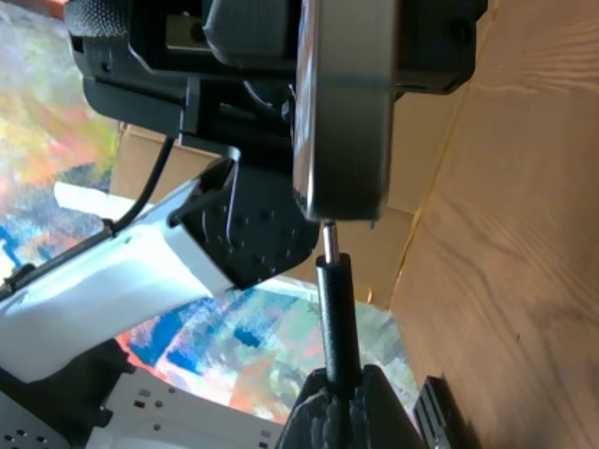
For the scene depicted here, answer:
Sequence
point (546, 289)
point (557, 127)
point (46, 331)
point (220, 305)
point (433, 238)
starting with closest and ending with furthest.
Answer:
point (46, 331) < point (546, 289) < point (557, 127) < point (433, 238) < point (220, 305)

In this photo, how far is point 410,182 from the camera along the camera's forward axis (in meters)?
0.909

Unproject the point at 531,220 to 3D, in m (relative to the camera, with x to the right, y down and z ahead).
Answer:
(0.256, -0.005, 0.496)

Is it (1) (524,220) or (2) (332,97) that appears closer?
(2) (332,97)

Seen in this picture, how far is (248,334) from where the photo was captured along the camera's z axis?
39.77 inches

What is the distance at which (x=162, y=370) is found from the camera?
1037 millimetres

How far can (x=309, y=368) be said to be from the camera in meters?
1.031

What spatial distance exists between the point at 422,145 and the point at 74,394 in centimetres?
72.6

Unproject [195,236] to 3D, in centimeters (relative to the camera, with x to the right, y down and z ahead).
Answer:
(-5.6, 0.6, 25.8)

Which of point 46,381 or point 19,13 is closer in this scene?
point 46,381

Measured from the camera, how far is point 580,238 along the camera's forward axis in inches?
15.81

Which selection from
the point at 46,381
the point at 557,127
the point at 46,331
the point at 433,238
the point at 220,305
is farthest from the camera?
the point at 220,305

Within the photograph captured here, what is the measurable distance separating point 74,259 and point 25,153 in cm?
73.0

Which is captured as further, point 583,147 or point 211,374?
point 211,374

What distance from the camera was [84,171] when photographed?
3.029 ft

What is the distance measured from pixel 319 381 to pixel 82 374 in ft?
1.103

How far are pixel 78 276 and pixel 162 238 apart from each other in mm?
73

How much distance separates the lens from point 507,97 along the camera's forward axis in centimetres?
65.2

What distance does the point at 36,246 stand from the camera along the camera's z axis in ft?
3.170

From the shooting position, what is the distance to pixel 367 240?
943 mm

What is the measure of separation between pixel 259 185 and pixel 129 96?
2.92 inches

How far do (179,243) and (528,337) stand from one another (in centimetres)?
35.4

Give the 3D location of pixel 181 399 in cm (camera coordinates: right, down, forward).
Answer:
(-9.8, 14.6, 39.5)
